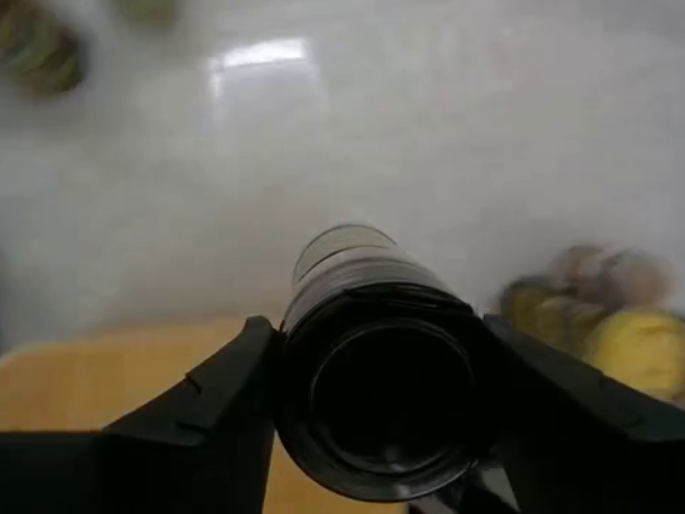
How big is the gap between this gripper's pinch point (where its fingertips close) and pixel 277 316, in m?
0.211

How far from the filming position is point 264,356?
0.083m

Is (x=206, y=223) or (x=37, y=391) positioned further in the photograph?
(x=206, y=223)

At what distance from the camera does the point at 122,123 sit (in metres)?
0.280

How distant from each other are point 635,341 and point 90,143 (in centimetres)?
34.1

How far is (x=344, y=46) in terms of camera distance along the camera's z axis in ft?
0.952

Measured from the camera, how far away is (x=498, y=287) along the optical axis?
1.096ft

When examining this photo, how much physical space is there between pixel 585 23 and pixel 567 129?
0.225ft

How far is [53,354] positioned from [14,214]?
0.111 meters

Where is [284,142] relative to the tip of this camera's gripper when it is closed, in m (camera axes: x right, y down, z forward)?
(-0.045, -0.093, 0.186)

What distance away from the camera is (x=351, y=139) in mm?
301

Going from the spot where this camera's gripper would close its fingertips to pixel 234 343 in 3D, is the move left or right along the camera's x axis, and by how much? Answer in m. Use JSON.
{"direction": "left", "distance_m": 0.029}

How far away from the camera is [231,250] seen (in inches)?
11.91

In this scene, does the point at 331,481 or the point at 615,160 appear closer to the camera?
the point at 331,481

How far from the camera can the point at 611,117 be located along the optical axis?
32.3 centimetres

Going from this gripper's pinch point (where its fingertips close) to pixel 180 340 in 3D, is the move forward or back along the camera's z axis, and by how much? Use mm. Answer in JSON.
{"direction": "forward", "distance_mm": 128}

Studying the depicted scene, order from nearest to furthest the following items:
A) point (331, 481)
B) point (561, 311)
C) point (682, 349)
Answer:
point (331, 481)
point (682, 349)
point (561, 311)

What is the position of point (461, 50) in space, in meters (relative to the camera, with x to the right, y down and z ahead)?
(0.077, -0.134, 0.300)

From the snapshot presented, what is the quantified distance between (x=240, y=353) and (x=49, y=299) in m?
0.270

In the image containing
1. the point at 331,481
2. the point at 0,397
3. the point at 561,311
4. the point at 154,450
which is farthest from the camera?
the point at 561,311

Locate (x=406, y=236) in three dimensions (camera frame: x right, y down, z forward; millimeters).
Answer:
(43, -14, 317)

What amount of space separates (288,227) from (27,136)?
16.7 centimetres

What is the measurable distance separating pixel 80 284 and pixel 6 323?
2.10 inches

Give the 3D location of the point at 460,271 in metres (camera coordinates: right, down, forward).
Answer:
(0.083, 0.011, 0.328)

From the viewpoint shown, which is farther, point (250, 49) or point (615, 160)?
point (615, 160)

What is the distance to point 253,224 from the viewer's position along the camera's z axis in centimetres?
30.2

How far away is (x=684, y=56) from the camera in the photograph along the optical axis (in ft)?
1.055
